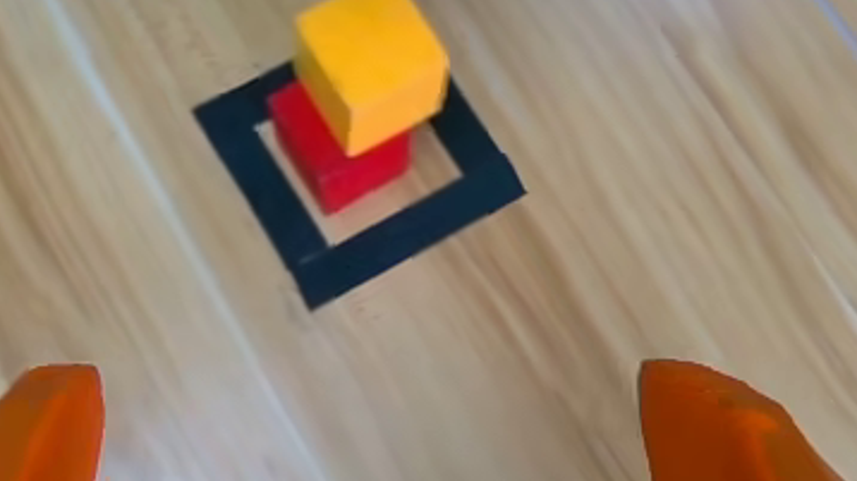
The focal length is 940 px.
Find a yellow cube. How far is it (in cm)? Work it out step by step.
Location: (369, 61)
Edges: (314, 98), (430, 26)
Apparent size = √((430 - 314)² + (98 - 26)²) = 137 px
True size ≈ 4.7 cm
Distance from the camera = focal length × true size / apparent size = 940 × 4.7 / 137 = 32.2 cm
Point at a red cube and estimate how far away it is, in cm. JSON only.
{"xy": [338, 178], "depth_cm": 35.8}
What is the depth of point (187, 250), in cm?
38.5
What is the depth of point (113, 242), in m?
0.39
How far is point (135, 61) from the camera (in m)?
0.40
